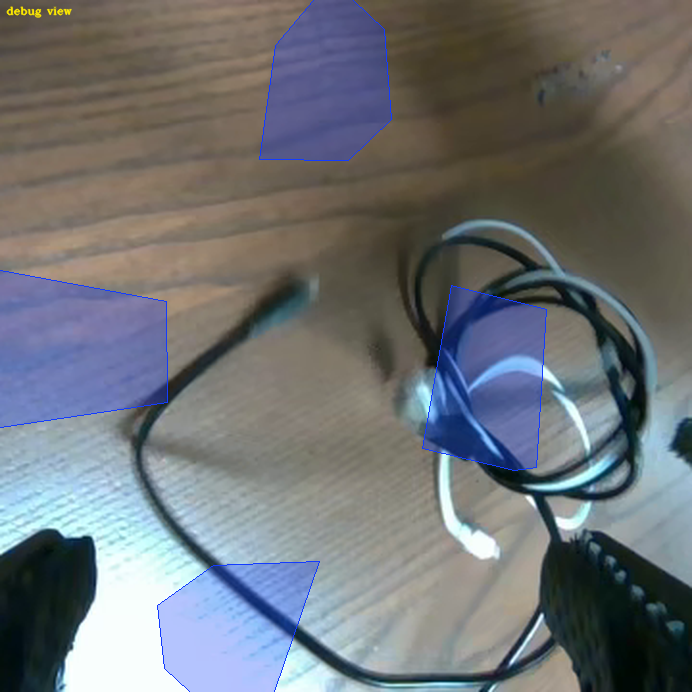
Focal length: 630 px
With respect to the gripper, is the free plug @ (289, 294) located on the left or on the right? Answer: left
